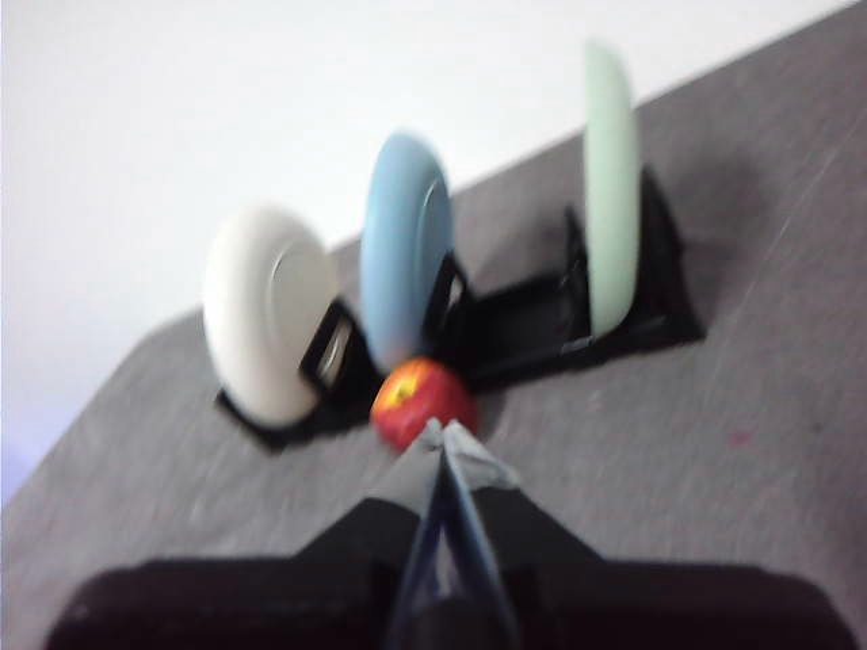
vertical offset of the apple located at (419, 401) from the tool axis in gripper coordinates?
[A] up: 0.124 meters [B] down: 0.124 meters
[B]
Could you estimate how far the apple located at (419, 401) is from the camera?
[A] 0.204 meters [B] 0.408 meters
[B]
